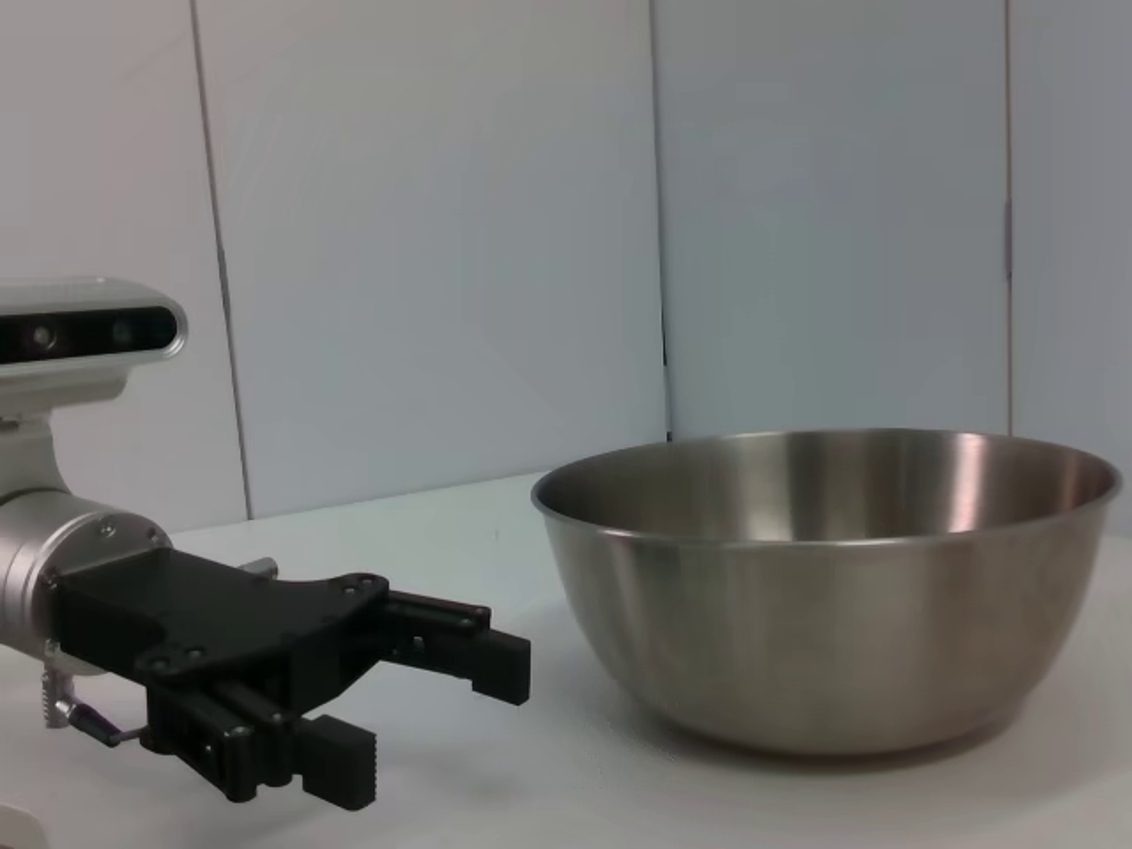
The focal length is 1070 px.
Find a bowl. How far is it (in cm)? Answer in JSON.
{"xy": [828, 584], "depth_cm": 32.9}
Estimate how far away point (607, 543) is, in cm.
36.7
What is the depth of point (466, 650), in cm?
34.8
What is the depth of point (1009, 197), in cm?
66.5
